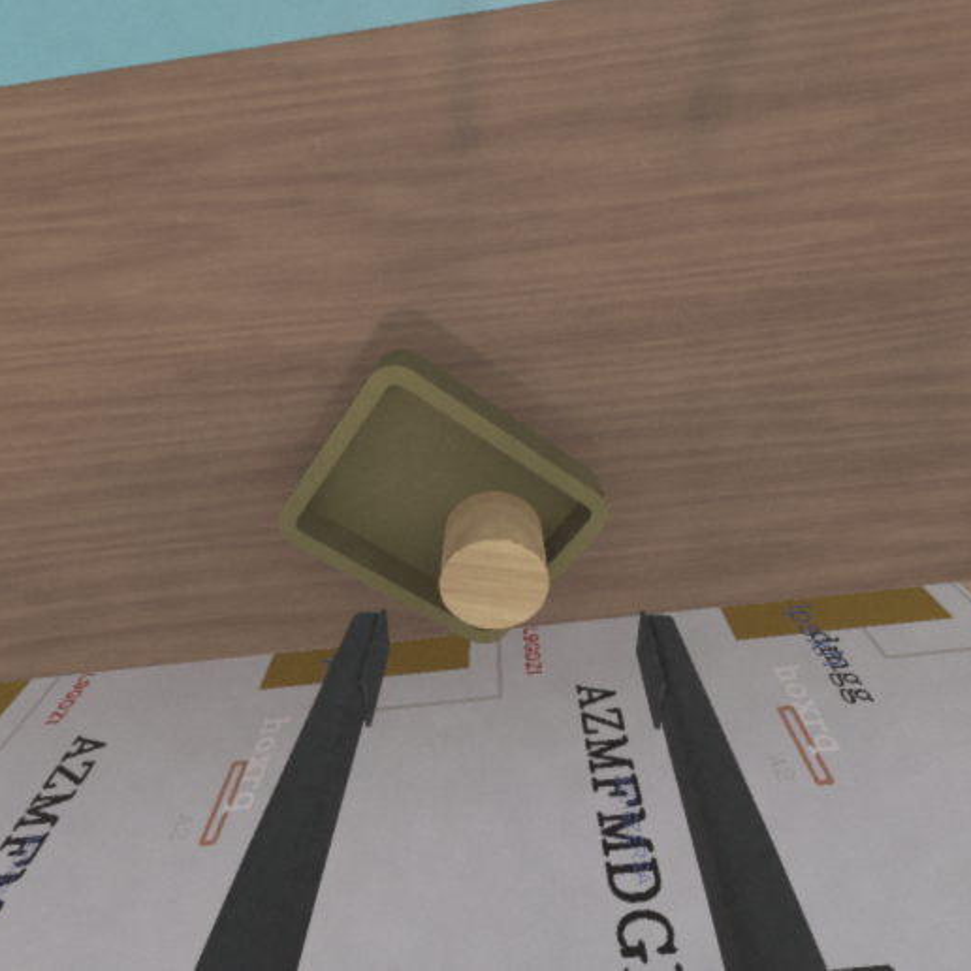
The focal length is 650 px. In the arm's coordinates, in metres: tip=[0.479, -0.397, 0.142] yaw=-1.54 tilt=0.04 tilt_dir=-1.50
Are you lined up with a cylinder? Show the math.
Cylinder: at (493, 561)
Going straight down, the gripper lands at: (503, 441)
Error right in the picture ≈ -0.003 m
Error up in the picture ≈ -0.039 m
Picture right, in the arm's axes = (cos(yaw), sin(yaw)) = (cos(-1.54), sin(-1.54)) = (0.031, -1.000)
Picture up, in the arm's axes = (-sin(yaw), cos(yaw)) = (1.000, 0.031)
Move = error right × picture right + error up × picture up = -0.003 × (0.031, -1.000) + (-0.039) × (1.000, 0.031) = (-0.039, 0.002) m
New position = tip + move = (0.479, -0.397) + (-0.039, 0.002) = (0.440, -0.395) m
Distance to move = √((-0.039)² + 0.002²) = 0.039 m
Lined up (within 0.02 m)? 0.039 ≥ 0.02, so no
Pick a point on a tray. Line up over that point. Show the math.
Tray: at (424, 482)
Going straight down, the gripper lands at: (503, 441)
Error right in the picture ≈ -0.031 m
Error up in the picture ≈ -0.025 m
Picture right, in the arm's axes = (cos(yaw), sin(yaw)) = (cos(-1.54), sin(-1.54)) = (0.031, -1.000)
Picture up, in the arm's axes = (-sin(yaw), cos(yaw)) = (1.000, 0.031)
Move = error right × picture right + error up × picture up = -0.031 × (0.031, -1.000) + (-0.025) × (1.000, 0.031) = (-0.026, 0.030) m
New position = tip + move = (0.479, -0.397) + (-0.026, 0.030) = (0.453, -0.367) m
Distance to move = √((-0.026)² + 0.030²) = 0.040 m
Lined up to begin with (within 0.02 m)? 0.040 ≥ 0.02, so no
